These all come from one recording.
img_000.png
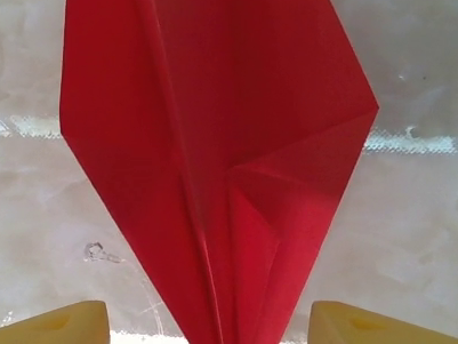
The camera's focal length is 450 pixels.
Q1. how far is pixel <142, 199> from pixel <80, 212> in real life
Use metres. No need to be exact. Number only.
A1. 0.05

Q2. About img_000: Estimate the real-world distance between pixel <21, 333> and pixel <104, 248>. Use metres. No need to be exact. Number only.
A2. 0.09

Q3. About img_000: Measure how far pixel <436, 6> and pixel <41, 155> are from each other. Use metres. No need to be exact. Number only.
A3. 0.15

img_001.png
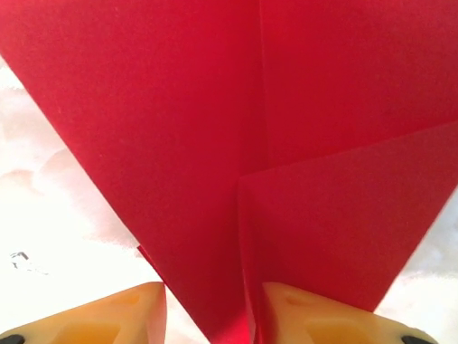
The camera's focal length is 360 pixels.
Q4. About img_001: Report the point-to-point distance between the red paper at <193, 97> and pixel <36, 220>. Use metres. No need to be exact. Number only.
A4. 0.06

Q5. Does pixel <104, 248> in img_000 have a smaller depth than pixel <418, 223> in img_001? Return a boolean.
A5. False

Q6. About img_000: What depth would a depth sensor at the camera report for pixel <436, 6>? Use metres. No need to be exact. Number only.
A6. 0.15

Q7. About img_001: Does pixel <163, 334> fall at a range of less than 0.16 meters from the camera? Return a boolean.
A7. True

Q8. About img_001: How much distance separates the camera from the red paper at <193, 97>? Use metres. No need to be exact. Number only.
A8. 0.09

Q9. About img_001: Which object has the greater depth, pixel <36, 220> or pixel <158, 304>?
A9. pixel <36, 220>

